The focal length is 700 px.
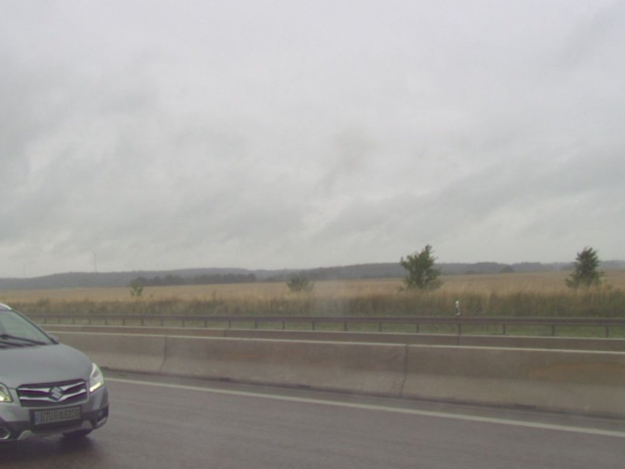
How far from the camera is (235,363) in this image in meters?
13.5

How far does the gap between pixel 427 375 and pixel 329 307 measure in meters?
27.7

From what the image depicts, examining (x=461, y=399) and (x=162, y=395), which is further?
(x=162, y=395)

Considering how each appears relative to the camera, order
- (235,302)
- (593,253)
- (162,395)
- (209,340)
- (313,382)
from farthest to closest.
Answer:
1. (235,302)
2. (593,253)
3. (209,340)
4. (313,382)
5. (162,395)

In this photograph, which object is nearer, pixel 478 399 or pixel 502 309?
pixel 478 399

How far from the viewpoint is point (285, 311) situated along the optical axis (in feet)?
132

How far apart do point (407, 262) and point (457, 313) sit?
962 centimetres

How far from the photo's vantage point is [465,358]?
10626 millimetres

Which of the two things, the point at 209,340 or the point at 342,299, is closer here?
the point at 209,340

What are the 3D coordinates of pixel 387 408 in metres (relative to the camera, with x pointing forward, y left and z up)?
(10.08, -1.08, -2.46)

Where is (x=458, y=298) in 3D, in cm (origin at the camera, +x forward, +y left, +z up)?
(3436, -702, -305)

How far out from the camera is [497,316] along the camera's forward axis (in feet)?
106

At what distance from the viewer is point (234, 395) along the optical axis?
11610 mm

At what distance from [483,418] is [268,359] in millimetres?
4535

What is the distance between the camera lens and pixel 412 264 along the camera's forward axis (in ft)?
140

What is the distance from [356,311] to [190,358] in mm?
23410

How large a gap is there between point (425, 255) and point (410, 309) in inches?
311

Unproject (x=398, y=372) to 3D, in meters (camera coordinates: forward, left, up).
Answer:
(11.32, -1.38, -2.16)

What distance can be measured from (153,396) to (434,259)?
1299 inches

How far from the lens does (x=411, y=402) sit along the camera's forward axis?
35.4ft

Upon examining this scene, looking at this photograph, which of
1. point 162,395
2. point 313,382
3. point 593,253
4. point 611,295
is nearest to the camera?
point 162,395

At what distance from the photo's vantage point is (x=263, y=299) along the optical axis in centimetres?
4261

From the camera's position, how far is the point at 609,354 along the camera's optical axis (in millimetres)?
11305
